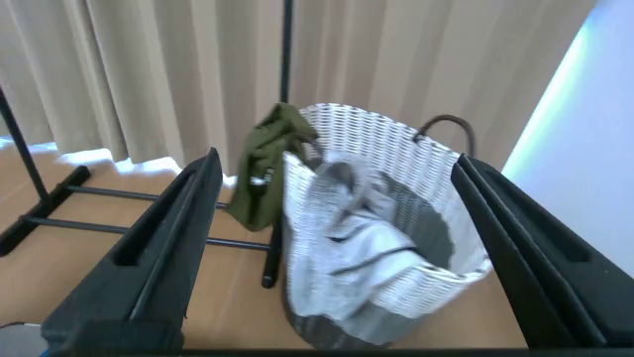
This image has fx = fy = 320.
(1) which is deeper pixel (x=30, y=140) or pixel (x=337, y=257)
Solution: pixel (x=30, y=140)
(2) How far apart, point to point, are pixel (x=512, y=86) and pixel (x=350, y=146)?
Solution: about 21.6 inches
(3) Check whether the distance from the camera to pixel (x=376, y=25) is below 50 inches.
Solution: yes
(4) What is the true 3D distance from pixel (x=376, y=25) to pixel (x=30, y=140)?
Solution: about 48.8 inches
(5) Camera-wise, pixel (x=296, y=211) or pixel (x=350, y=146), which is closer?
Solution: pixel (x=296, y=211)
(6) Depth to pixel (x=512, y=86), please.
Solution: about 37.4 inches
